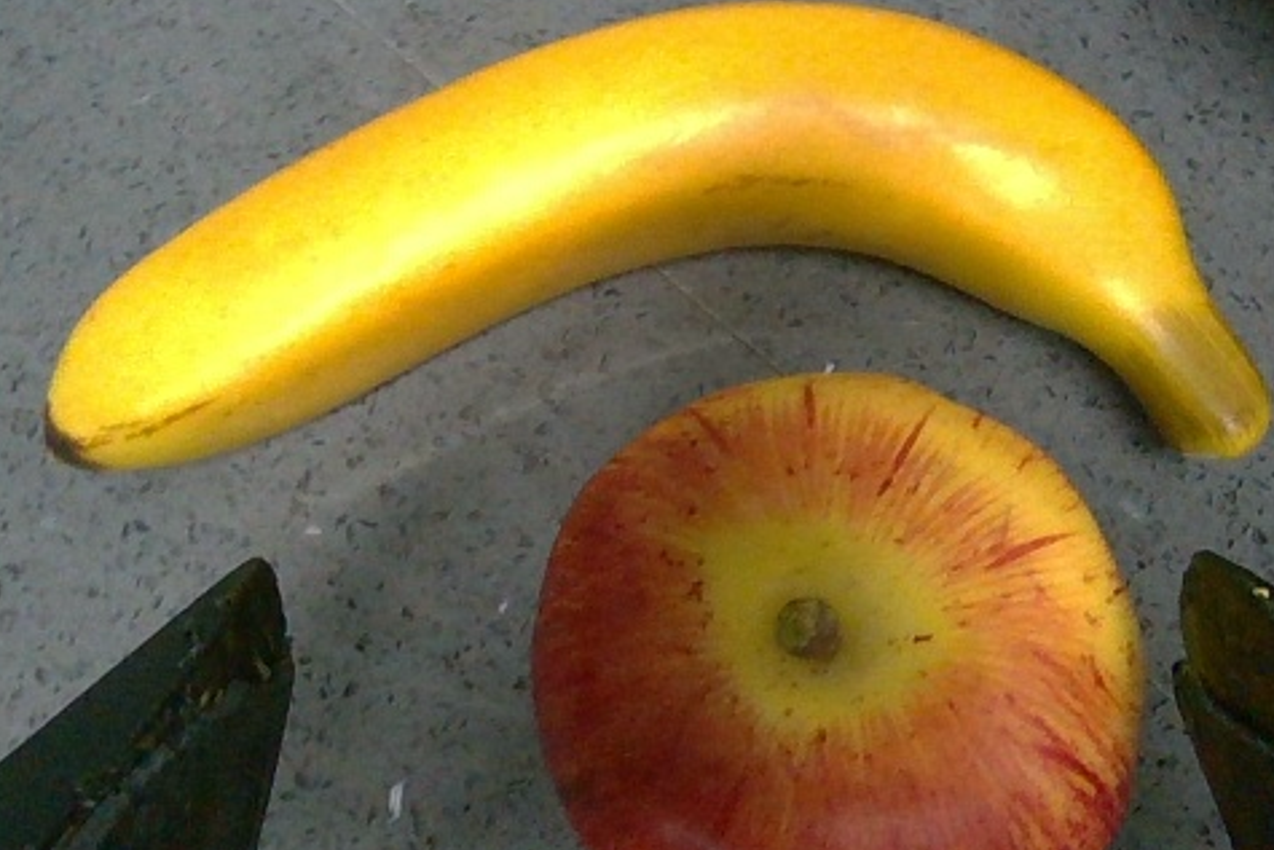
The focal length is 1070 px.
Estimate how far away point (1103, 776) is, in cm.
10.1
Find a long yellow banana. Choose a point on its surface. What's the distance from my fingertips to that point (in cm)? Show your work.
Where the fingertips would meet: pixel (707, 570), depth ~ 10.2 cm
Long yellow banana: pixel (838, 127), depth ~ 16.1 cm
Ahead = object depth - fingertip depth = 16.1 - 10.2 = 5.9 cm
Right of the fingertips ~ 2.5 cm
Down from the fingertips ~ -5.4 cm
Total distance = sqrt(ahead**2 + right**2 + down**2) = sqrt(5.9**2 + 2.5**2 + (-5.4)**2) = 8.4 cm
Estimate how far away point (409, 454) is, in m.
0.187
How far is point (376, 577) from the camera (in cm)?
17.8
